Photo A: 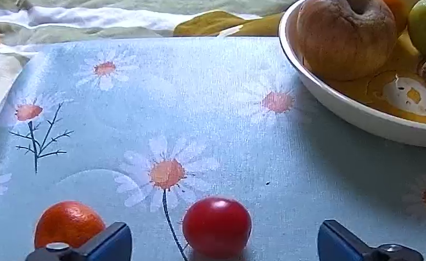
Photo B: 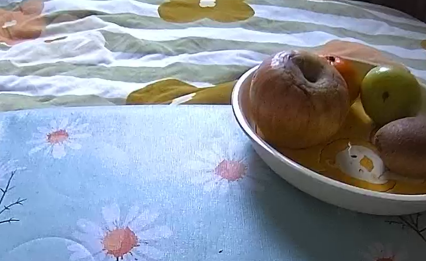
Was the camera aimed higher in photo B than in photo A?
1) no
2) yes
2
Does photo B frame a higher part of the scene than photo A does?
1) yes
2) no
1
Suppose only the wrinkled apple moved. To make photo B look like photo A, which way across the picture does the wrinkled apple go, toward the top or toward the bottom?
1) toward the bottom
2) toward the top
2
